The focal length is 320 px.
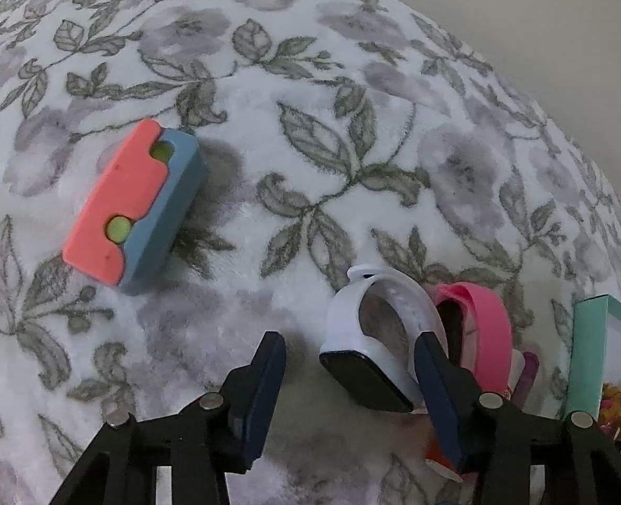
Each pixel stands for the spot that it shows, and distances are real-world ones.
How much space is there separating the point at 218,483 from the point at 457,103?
25.6 cm

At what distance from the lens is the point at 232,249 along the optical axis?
133mm

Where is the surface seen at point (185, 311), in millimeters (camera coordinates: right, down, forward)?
(-50, 23, 120)

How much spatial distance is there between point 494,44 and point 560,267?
0.774 ft

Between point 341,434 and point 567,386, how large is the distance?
0.170 meters

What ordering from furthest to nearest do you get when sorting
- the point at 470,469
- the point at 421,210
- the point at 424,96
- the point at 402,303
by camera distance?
the point at 424,96 → the point at 421,210 → the point at 402,303 → the point at 470,469

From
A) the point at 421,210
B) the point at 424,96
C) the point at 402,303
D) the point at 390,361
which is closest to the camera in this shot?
the point at 390,361

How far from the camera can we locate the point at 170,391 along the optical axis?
109mm

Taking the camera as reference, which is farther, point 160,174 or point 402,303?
point 402,303

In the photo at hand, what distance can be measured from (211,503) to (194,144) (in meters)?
0.124

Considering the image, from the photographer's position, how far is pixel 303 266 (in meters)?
0.139

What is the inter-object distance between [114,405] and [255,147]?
0.432 ft

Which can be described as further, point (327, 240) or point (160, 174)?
point (327, 240)

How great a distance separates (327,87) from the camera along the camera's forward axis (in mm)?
171

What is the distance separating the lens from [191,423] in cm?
7.0

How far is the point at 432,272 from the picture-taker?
0.506 ft

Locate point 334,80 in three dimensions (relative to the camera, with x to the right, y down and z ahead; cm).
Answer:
(1.3, -10.5, 17.8)

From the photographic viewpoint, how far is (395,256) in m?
0.151

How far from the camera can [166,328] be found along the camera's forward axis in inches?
4.57

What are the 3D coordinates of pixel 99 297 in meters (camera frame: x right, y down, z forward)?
(-0.087, 0.018, 0.112)

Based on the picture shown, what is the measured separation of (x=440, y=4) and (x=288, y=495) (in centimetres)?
40.1

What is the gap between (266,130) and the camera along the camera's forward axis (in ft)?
0.509
